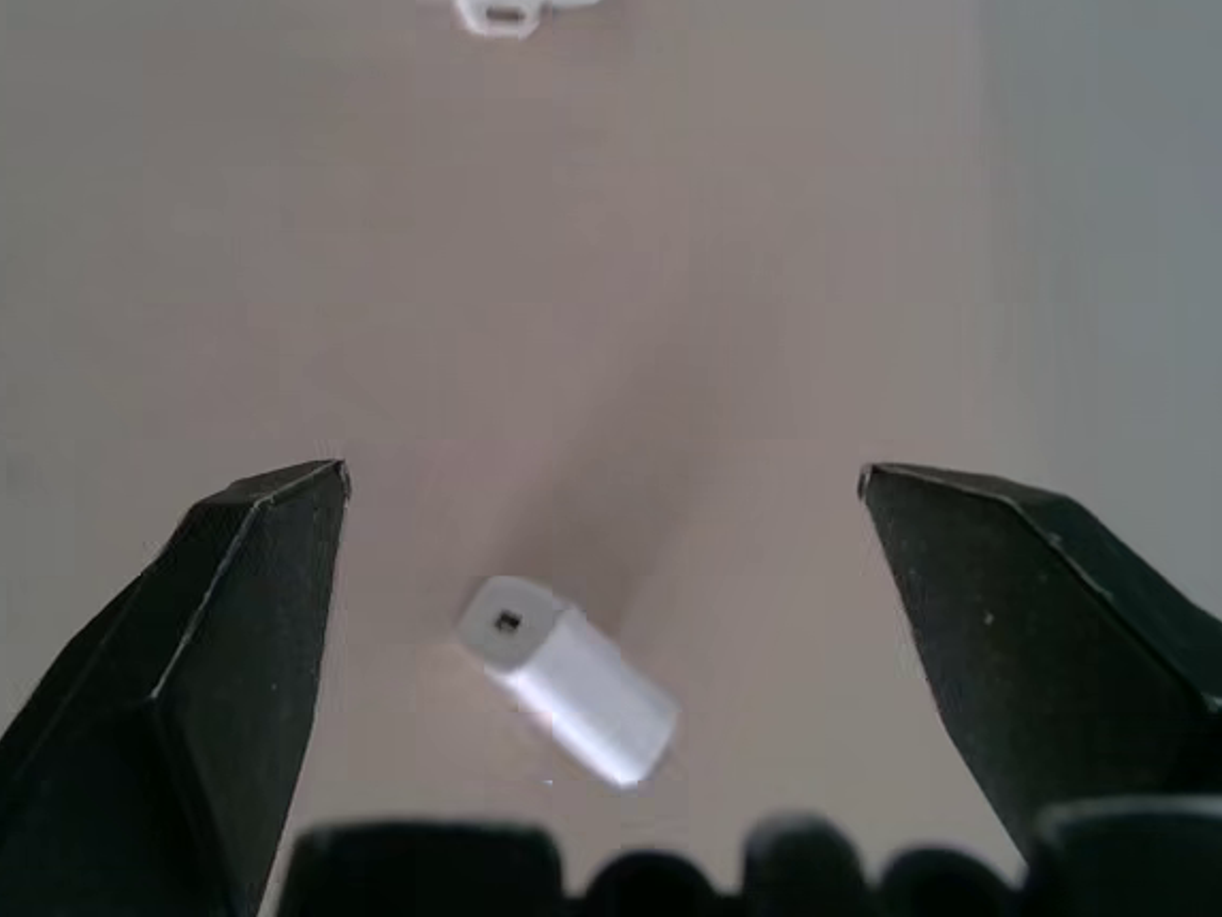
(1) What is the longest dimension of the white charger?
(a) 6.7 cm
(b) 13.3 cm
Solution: a
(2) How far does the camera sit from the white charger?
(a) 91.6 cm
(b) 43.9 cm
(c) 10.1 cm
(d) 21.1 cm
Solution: d
